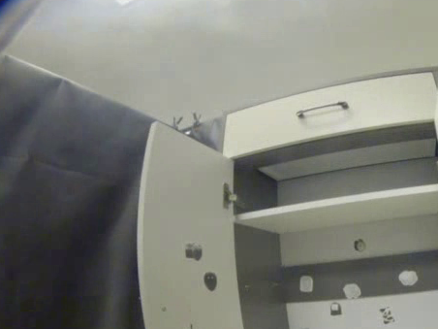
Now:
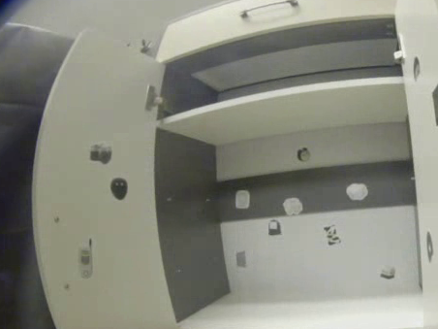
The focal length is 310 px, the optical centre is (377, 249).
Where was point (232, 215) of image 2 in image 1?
[297, 297]
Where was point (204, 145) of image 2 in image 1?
[270, 234]
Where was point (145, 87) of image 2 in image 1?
[220, 185]
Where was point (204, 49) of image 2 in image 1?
[268, 150]
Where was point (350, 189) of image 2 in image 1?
[402, 276]
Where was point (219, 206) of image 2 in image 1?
[285, 289]
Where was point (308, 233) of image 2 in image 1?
[366, 313]
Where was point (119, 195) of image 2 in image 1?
[211, 287]
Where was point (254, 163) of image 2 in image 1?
[315, 251]
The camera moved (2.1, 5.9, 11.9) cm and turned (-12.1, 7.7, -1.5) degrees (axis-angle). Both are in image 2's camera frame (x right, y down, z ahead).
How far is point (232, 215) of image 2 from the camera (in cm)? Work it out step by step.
Match in image 1: (297, 297)
Lens distortion: too large to triangulate
Estimated depth ≈ 73.7 cm
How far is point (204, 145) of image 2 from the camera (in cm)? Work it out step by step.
Match in image 1: (270, 234)
Lens distortion: too large to triangulate
Estimated depth ≈ 63.0 cm
